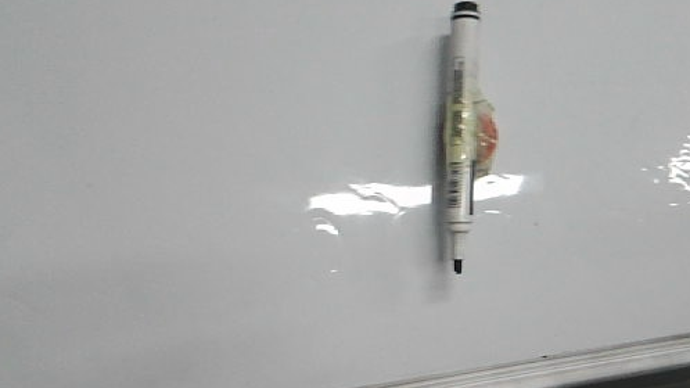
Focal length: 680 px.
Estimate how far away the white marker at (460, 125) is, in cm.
34.1
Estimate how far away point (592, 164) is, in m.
0.387
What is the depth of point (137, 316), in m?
0.335
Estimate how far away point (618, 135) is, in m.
0.390
